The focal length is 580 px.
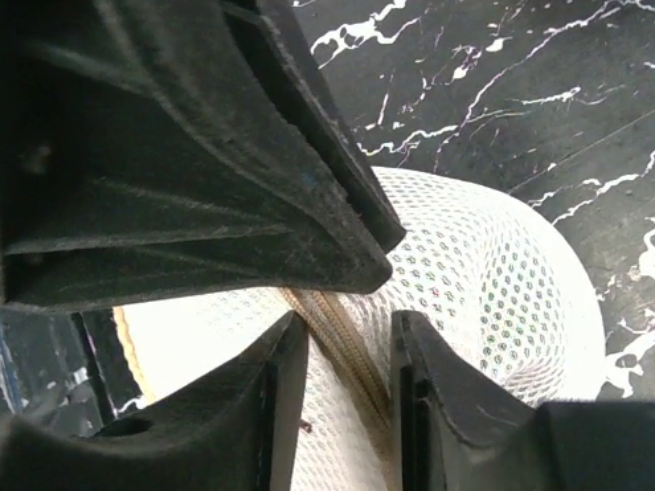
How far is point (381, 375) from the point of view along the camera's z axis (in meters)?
0.143

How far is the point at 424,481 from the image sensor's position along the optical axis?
7.5 centimetres

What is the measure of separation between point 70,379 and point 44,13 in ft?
1.219

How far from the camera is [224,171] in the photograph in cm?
9.7

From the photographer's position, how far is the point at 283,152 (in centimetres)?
8.9

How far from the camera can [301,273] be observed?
0.126 meters

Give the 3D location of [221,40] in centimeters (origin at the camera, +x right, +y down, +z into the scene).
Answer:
(-1.2, -2.4, 7.0)

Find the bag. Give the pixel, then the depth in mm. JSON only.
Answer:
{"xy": [479, 267], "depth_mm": 178}

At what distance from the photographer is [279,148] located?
0.087 meters

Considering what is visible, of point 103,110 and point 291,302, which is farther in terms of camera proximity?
point 291,302

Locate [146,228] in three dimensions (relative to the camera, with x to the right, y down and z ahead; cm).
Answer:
(-3.0, -0.3, 10.0)

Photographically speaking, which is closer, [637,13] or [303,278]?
[303,278]

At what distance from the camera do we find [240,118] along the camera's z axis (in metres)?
0.076

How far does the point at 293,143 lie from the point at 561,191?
0.209m

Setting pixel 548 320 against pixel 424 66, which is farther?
pixel 424 66

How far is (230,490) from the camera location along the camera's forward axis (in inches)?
2.74

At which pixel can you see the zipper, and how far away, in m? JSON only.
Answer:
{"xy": [344, 344], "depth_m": 0.143}

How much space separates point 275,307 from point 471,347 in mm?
59

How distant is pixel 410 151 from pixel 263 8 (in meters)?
0.219
